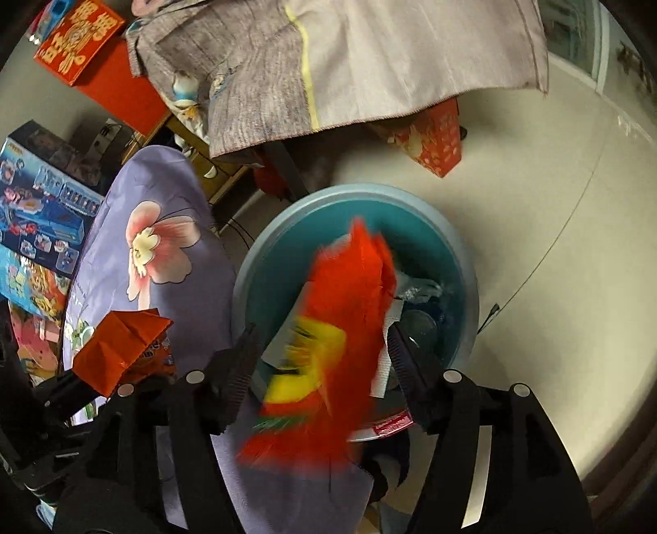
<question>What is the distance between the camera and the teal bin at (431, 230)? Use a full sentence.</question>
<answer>The distance from the camera to the teal bin at (431, 230) comes out to 20.7 centimeters.</answer>
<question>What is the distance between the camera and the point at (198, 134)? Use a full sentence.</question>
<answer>The distance from the camera to the point at (198, 134) comes out to 55.7 centimeters.</answer>
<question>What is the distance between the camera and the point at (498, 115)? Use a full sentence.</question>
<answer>The distance from the camera to the point at (498, 115) comes out to 61.4 centimeters.</answer>
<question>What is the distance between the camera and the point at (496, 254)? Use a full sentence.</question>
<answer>The distance from the camera to the point at (496, 254) comes out to 52.9 centimeters.</answer>
